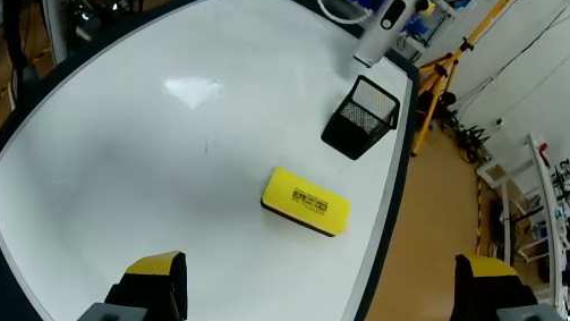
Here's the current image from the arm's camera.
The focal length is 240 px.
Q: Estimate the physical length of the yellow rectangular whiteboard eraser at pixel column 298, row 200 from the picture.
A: I'd put the yellow rectangular whiteboard eraser at pixel column 298, row 200 at 107 millimeters.
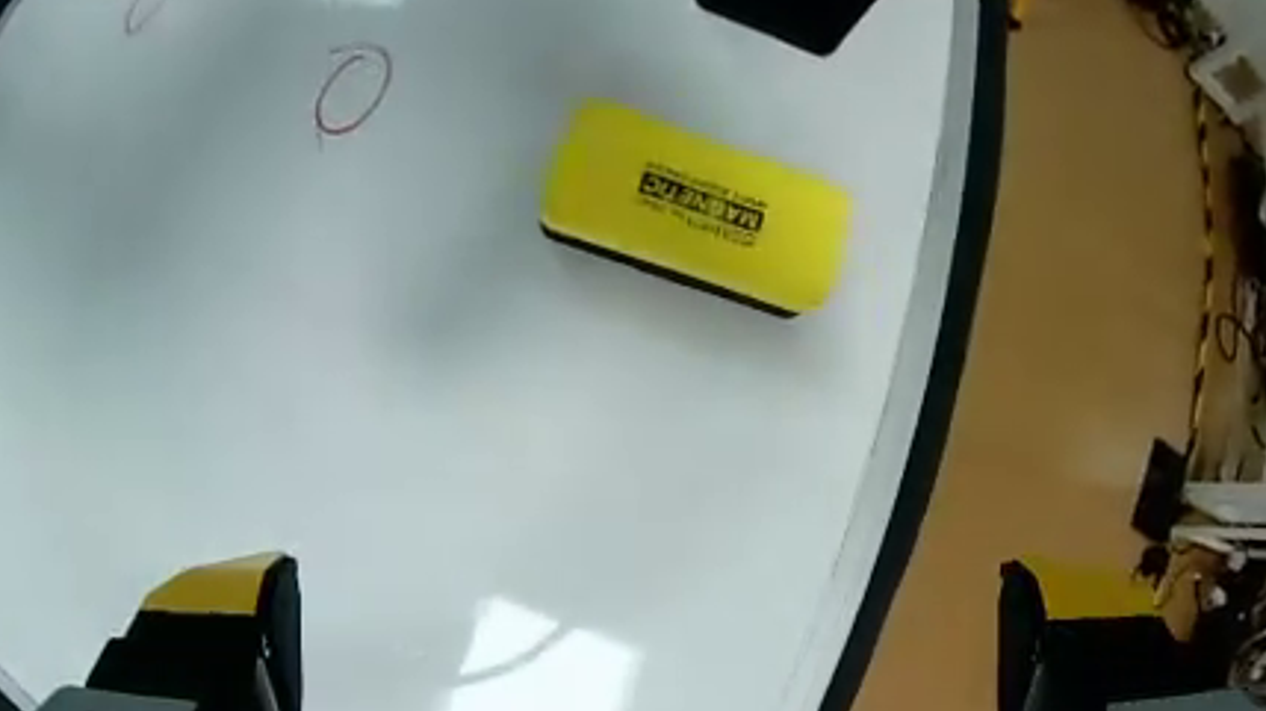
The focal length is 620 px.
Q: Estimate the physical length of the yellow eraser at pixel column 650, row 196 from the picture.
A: I'd put the yellow eraser at pixel column 650, row 196 at 108 millimeters.
